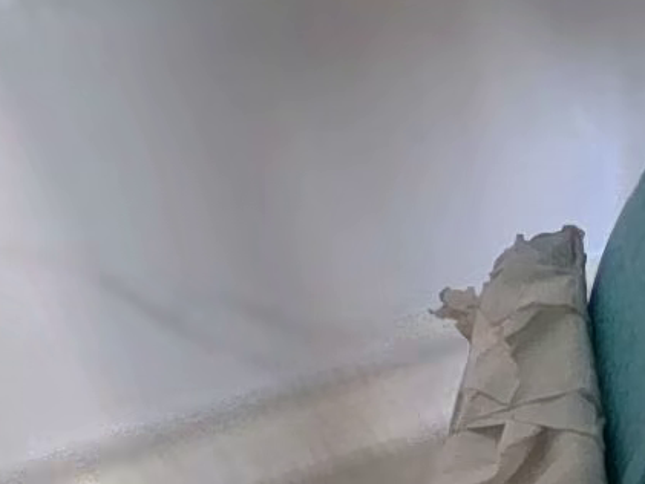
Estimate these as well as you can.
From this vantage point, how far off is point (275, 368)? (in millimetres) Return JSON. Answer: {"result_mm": 448}
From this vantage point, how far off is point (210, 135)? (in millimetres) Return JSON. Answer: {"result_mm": 385}
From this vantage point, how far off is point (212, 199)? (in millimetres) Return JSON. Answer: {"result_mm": 399}
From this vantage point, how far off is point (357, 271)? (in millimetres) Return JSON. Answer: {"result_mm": 429}
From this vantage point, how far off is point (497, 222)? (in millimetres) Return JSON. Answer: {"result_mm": 424}
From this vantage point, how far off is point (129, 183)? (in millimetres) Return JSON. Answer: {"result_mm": 390}
